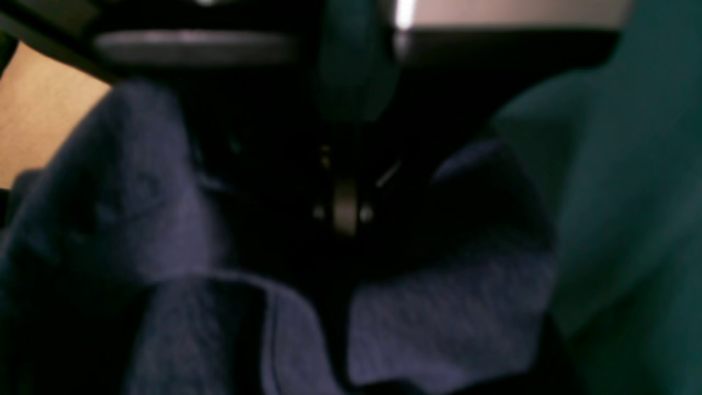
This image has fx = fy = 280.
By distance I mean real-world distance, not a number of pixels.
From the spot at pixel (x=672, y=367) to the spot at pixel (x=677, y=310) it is 2.2 centimeters.
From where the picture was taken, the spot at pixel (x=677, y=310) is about 10.7 centimeters away.
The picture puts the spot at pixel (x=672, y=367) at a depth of 10.5 centimeters.
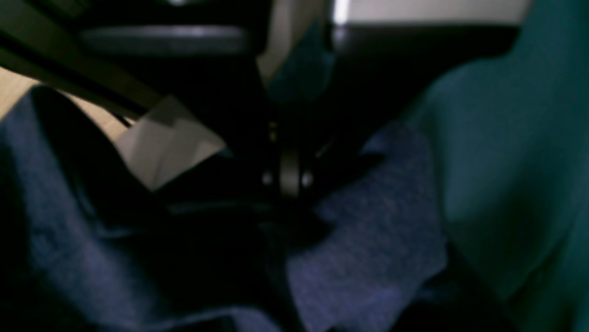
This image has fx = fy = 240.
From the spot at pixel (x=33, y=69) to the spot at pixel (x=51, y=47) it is 2.5 centimeters.
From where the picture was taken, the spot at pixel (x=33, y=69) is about 16.2 centimeters away.
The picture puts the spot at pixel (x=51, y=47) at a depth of 15.4 centimeters.
